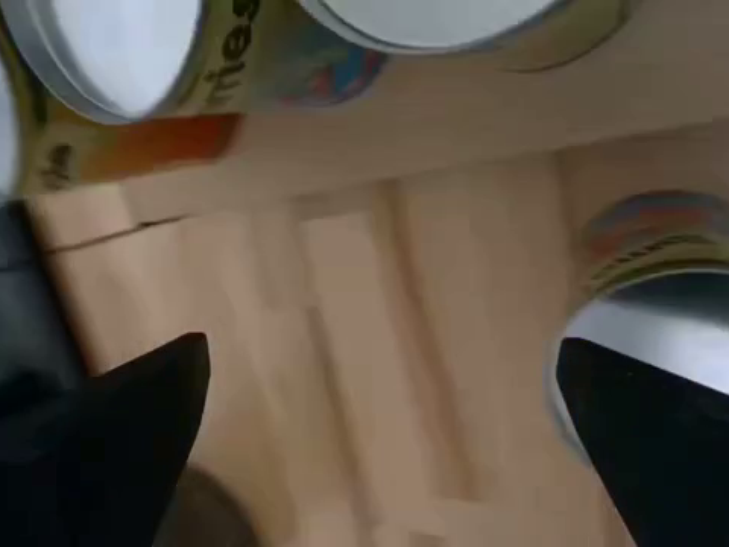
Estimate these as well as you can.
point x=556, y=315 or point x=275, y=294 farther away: point x=275, y=294
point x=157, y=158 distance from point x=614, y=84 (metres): 0.160
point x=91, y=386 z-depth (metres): 0.074
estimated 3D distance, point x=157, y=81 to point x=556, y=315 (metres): 0.187
